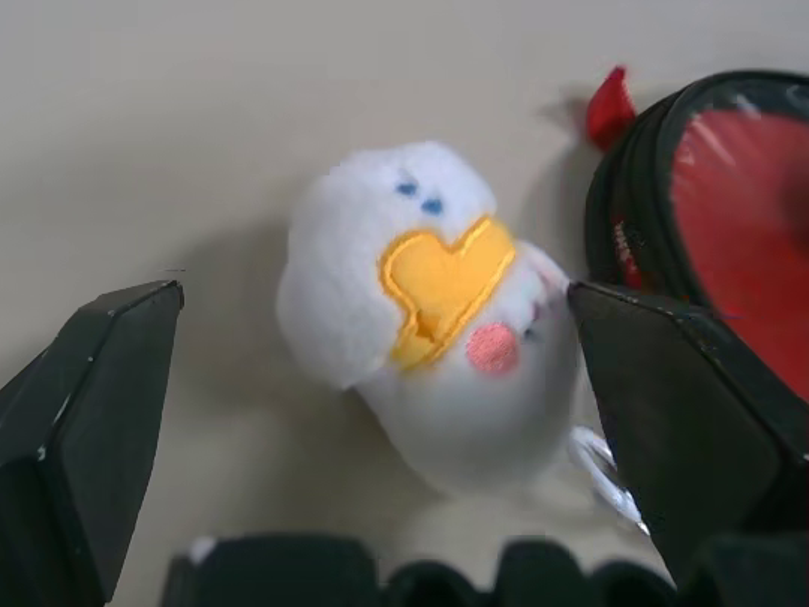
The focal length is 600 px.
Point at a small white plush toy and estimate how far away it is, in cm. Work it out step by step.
Position in the image: (411, 303)
Edges: (310, 191), (561, 442)
Size in pixels = √((561 - 310)² + (442 - 191)²) = 355 px
Actual size ≈ 6.5 cm
Distance = focal length · actual size / size in pixels = 600 · 6.5 / 355 = 11.0 cm
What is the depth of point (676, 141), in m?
0.159
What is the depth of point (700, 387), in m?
0.069
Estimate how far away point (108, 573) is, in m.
0.069
